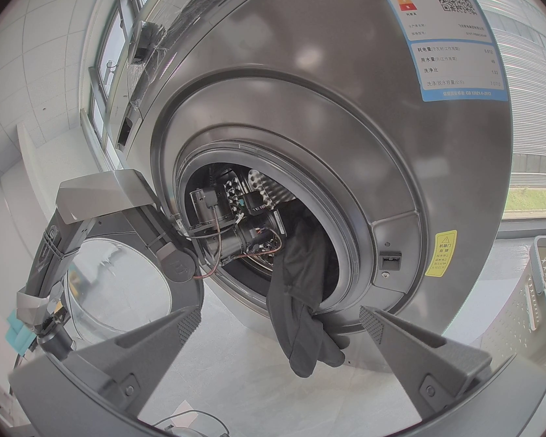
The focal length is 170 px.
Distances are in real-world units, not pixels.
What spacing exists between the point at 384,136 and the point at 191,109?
185 mm

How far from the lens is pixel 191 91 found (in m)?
0.14

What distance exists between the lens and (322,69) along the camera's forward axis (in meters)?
0.09

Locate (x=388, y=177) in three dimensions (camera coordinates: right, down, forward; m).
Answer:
(0.083, -0.030, 0.107)

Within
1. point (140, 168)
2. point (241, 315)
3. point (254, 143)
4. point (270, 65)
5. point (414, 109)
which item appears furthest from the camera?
point (241, 315)

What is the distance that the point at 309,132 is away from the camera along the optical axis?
120 mm

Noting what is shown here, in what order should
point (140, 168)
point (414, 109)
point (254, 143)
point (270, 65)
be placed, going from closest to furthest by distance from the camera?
point (414, 109)
point (270, 65)
point (254, 143)
point (140, 168)

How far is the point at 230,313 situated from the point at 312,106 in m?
0.84

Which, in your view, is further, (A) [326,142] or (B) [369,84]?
(A) [326,142]

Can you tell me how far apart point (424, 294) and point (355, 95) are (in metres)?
0.20

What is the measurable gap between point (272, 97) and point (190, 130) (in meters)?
0.12

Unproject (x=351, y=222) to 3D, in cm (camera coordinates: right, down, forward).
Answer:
(7.2, 0.3, 14.7)

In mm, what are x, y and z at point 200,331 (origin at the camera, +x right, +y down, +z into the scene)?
(-345, 530, 673)

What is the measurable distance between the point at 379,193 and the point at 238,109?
0.453ft

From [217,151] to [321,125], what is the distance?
11.4 cm

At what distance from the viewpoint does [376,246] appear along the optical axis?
0.15 m

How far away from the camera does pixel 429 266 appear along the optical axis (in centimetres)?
11.7

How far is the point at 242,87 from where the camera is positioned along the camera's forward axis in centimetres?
11.9

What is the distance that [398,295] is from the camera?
0.521ft

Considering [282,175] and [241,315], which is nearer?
[282,175]

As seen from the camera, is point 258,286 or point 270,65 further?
point 258,286

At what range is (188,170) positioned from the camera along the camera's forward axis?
0.721ft

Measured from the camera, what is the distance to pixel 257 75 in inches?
4.21
